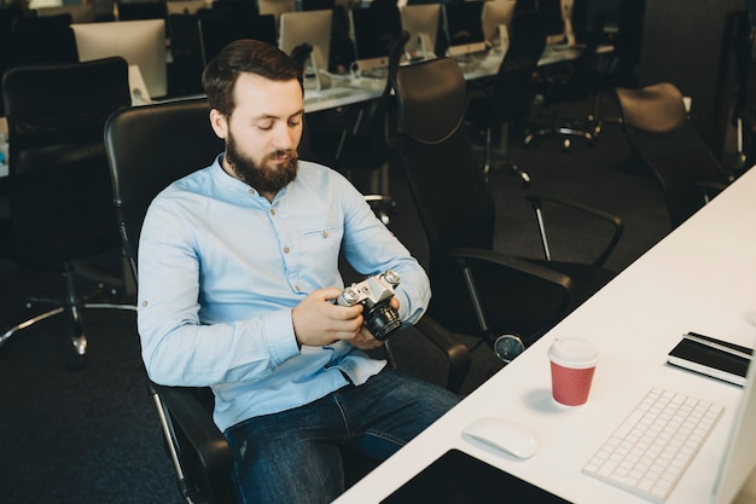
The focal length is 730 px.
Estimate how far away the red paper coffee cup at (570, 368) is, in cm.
114.6
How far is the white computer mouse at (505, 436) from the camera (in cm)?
106.6
